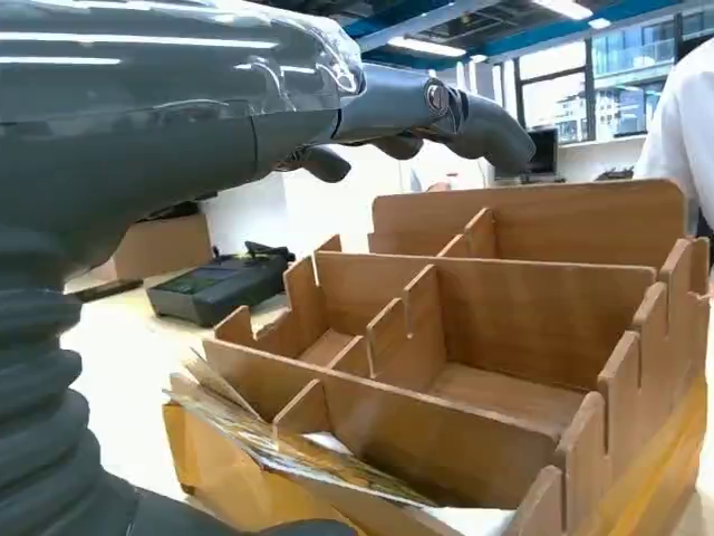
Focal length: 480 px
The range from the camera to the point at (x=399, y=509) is 0.123 m.
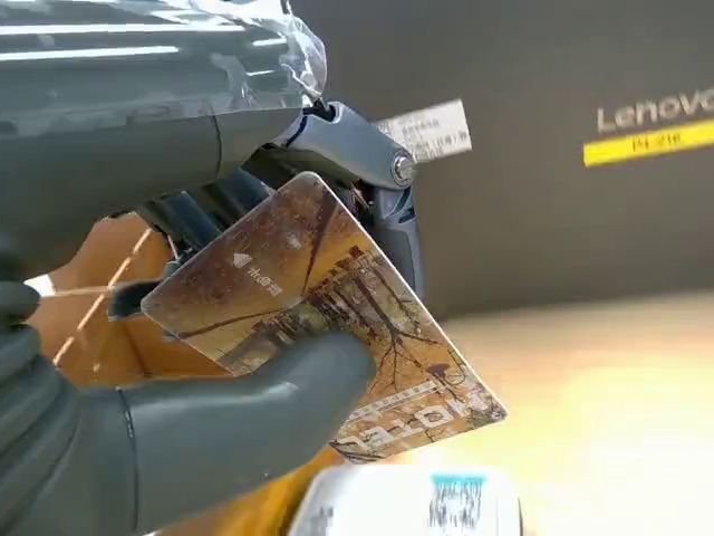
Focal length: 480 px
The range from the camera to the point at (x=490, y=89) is 0.262 m.
